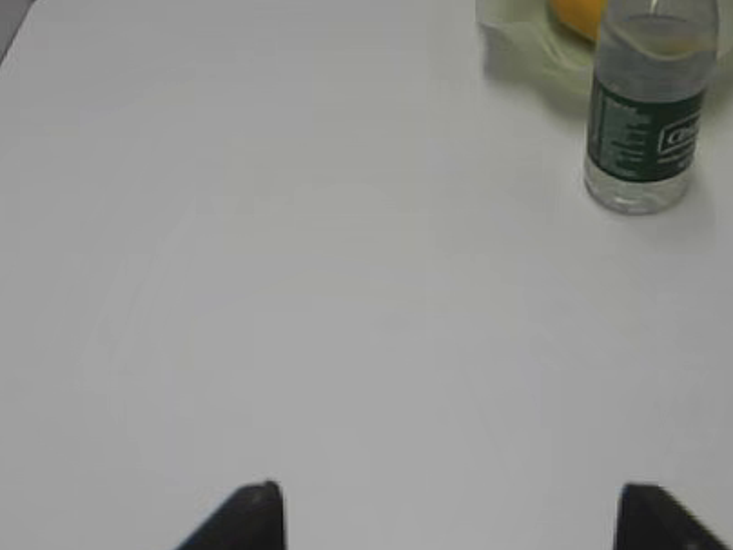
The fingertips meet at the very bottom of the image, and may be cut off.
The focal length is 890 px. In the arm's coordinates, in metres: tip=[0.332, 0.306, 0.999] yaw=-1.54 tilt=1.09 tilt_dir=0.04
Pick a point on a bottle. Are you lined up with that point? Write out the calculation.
Bottle: pixel (657, 28)
Spot straight below the gripper: below the image
Offset right in the image ≈ 0.103 m
Offset up in the image ≈ 0.324 m
Image right, in the arm's axes = (cos(yaw), sin(yaw)) = (cos(-1.54), sin(-1.54)) = (0.031, -1.000)
Image up, in the arm's axes = (-sin(yaw), cos(yaw)) = (1.000, 0.031)
Move = offset right * image right + offset up * image up = 0.103 * (0.031, -1.000) + 0.324 * (1.000, 0.031) = (0.327, -0.093) m
Goal = tip + move = (0.332, 0.306) + (0.327, -0.093) = (0.659, 0.213) m
Distance to move = sqrt(0.327^2 + (-0.093)^2) = 0.340 m
Lined up (within 0.02 m)? 0.340 >= 0.02, so no
